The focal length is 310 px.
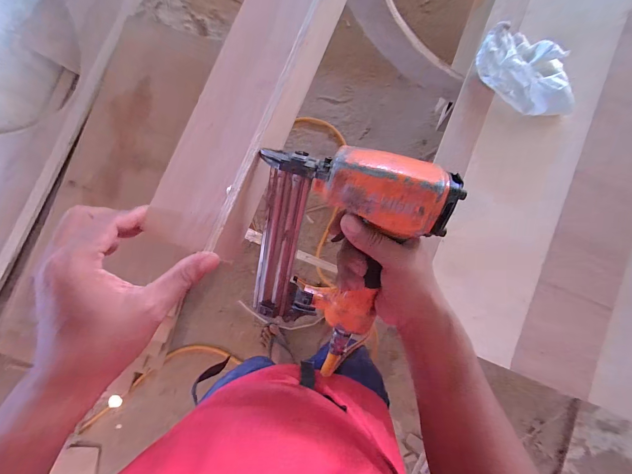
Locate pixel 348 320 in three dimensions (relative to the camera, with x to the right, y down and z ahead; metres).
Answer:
(0.035, 0.091, 0.331)

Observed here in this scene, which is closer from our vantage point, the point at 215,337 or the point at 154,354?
the point at 154,354

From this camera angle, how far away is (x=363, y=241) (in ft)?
0.87

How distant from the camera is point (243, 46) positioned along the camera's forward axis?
0.941 feet

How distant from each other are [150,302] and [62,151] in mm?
1674

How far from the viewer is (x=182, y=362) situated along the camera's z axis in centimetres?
127.8

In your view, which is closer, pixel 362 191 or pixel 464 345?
pixel 362 191

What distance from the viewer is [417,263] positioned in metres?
0.27

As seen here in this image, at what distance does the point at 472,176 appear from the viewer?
49.1 centimetres

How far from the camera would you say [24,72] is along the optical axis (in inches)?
56.24

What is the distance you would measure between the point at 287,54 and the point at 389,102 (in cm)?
129.7

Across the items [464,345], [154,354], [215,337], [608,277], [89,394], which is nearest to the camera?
[89,394]

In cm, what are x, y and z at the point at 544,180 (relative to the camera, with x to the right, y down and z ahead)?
(35.9, -8.9, 48.0)

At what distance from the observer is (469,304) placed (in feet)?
1.57

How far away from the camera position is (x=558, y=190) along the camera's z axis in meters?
0.49

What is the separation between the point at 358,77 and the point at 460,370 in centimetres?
145.8

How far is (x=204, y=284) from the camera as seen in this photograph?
4.619 ft

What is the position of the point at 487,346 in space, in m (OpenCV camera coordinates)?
(0.261, 0.166, 0.467)

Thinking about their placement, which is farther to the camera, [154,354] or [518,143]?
[154,354]

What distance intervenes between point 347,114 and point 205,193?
1.39 meters

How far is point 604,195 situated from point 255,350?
4.028 ft

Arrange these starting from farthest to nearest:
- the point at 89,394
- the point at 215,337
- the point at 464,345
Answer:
the point at 215,337 → the point at 464,345 → the point at 89,394

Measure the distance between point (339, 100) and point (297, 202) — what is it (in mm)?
1375
